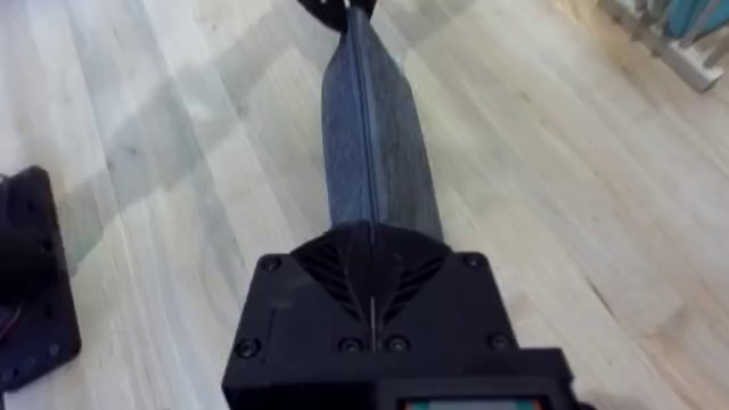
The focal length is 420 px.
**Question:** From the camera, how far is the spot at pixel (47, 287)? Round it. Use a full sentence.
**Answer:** In camera coordinates, the spot at pixel (47, 287) has a depth of 0.36 m.

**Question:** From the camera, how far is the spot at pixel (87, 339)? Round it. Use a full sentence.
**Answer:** In camera coordinates, the spot at pixel (87, 339) has a depth of 0.35 m.

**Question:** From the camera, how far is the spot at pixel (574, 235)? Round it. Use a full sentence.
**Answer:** In camera coordinates, the spot at pixel (574, 235) has a depth of 0.32 m.

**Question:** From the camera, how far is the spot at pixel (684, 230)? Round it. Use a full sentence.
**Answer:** In camera coordinates, the spot at pixel (684, 230) has a depth of 0.31 m.

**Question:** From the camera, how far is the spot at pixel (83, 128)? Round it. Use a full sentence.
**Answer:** In camera coordinates, the spot at pixel (83, 128) has a depth of 0.44 m.

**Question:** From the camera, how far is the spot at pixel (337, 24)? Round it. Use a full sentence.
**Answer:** In camera coordinates, the spot at pixel (337, 24) has a depth of 0.31 m.

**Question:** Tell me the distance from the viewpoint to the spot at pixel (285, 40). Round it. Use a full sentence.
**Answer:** From the look of it, the spot at pixel (285, 40) is 0.44 m from the camera.

